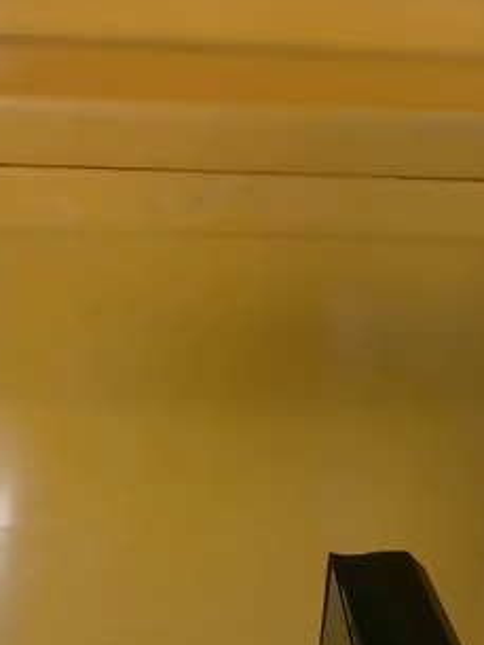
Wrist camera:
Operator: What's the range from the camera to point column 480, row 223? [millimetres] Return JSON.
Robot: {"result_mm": 195}
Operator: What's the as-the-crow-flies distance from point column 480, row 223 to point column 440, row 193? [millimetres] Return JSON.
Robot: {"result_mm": 12}
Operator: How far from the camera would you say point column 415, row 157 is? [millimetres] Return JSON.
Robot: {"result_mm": 186}
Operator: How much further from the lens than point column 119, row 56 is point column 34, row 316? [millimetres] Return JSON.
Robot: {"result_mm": 35}
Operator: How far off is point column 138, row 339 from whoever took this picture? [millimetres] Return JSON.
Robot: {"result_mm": 265}
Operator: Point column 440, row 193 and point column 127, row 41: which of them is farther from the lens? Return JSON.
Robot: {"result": "point column 127, row 41"}
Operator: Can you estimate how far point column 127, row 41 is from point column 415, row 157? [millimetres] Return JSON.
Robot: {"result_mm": 91}
